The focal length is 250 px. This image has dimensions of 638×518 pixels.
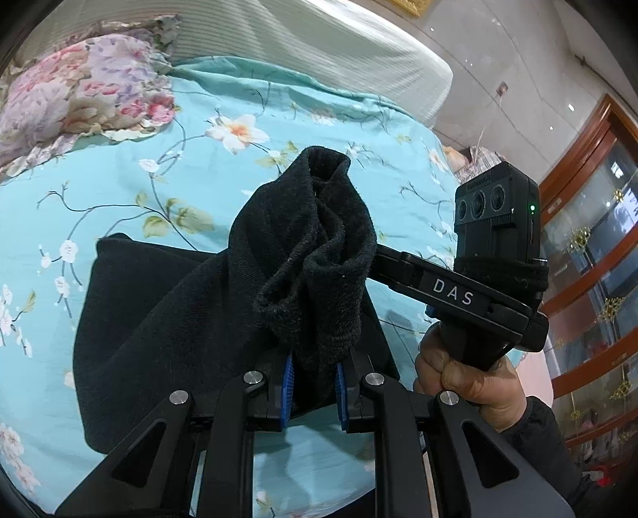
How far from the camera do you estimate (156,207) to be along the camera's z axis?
0.22 metres

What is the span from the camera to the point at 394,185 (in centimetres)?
40.6

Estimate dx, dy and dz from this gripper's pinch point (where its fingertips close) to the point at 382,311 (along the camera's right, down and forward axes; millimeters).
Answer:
(73, 11, 119)

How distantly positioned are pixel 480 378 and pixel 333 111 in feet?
1.88

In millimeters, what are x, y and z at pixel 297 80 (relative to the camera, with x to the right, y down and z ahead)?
(-38, -432, 445)

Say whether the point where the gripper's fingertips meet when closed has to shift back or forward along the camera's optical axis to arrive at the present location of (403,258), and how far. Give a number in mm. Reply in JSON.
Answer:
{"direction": "back", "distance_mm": 24}

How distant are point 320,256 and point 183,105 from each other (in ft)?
1.44

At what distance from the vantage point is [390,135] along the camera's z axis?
557 millimetres

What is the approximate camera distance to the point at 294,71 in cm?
42.7

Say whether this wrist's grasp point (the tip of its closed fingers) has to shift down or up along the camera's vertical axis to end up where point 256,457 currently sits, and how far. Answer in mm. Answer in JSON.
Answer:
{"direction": "down", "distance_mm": 110}

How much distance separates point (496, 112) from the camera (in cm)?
95.0

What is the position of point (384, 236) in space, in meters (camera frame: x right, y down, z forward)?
(0.094, -0.043, 0.316)

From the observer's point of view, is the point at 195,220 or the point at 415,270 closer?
the point at 415,270

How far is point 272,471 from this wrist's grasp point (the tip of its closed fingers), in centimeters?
12.7

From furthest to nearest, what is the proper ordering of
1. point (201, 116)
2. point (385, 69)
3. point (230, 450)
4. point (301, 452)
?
1. point (385, 69)
2. point (201, 116)
3. point (301, 452)
4. point (230, 450)

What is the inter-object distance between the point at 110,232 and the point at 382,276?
259 mm

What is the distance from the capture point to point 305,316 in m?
0.09

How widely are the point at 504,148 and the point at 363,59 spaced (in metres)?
1.44

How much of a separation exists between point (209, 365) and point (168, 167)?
0.27 metres

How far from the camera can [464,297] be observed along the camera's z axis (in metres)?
0.09

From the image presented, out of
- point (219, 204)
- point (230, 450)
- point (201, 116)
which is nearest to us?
point (230, 450)

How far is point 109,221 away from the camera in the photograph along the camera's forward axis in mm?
193

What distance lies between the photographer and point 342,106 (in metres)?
0.48

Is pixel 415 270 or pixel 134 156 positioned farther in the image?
pixel 134 156

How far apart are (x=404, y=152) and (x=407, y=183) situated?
0.506 ft

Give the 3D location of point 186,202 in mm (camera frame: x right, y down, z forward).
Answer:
(-141, -72, 237)

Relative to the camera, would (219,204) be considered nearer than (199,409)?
No
